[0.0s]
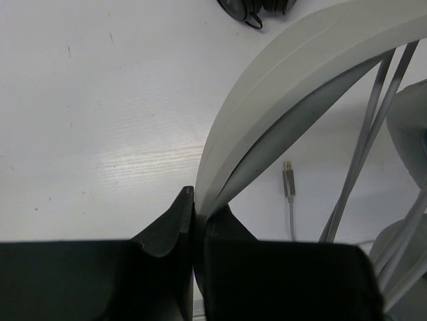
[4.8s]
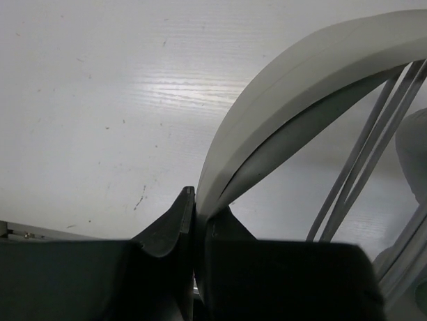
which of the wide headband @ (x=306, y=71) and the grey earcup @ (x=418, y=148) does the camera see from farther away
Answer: the grey earcup
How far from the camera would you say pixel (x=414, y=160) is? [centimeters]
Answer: roughly 16.6 cm
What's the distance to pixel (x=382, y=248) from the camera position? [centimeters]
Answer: roughly 32.4 cm
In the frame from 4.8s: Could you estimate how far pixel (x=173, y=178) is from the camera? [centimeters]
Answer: roughly 35.8 cm
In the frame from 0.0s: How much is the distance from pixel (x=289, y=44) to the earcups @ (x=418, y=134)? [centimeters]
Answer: roughly 11.5 cm
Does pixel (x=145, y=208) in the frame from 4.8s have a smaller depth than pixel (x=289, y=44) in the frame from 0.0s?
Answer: nope
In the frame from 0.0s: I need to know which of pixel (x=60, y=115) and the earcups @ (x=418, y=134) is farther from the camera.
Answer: pixel (x=60, y=115)
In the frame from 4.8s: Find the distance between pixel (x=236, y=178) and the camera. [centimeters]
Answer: roughly 9.6 cm
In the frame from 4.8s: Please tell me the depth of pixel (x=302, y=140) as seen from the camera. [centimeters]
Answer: roughly 9.6 cm
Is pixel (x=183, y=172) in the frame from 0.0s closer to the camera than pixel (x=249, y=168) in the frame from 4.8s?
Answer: nope
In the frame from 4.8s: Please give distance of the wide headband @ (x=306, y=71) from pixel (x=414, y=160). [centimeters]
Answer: roughly 12.6 cm
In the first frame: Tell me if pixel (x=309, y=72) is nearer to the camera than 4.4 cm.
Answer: nope
